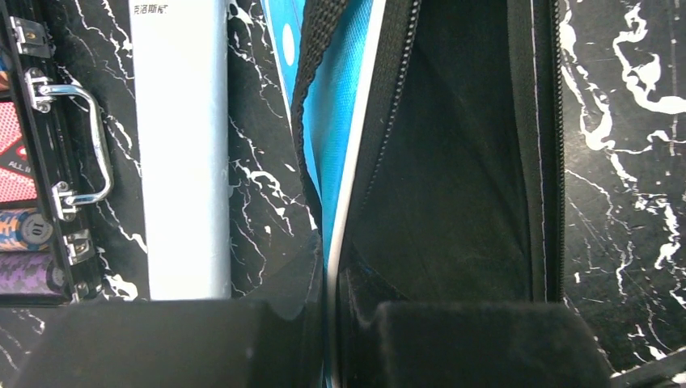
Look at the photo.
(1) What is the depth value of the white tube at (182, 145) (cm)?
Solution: 25.6 centimeters
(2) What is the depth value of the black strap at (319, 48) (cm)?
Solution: 9.8 centimeters
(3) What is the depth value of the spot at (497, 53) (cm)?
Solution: 24.9 centimeters
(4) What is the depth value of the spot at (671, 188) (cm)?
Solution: 24.8 centimeters
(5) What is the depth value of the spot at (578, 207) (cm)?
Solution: 26.2 centimeters
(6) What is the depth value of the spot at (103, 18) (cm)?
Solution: 30.1 centimeters
